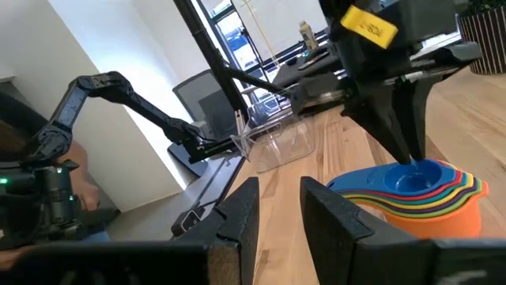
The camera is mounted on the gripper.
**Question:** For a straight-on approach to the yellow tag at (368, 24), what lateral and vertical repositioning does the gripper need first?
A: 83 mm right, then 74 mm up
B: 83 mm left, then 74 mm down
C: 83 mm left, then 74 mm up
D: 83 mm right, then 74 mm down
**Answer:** A: 83 mm right, then 74 mm up

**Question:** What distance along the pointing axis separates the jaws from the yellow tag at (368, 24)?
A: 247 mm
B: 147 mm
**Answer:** B: 147 mm

